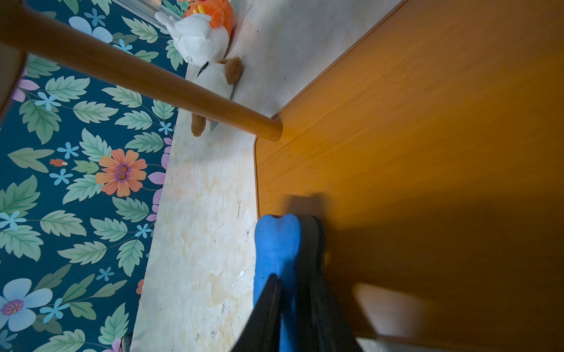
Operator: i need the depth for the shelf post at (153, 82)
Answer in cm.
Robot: About 9.7 centimeters from the camera.
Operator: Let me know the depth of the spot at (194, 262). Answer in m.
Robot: The depth is 0.248 meters.
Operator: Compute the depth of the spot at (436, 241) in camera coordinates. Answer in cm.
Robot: It's roughly 7.3 centimeters from the lens.
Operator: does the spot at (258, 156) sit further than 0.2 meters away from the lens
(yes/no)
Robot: no
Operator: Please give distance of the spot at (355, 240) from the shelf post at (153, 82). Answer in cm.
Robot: It's about 12.3 centimeters.
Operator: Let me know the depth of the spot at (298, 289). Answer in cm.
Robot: It's 8.3 centimeters away.
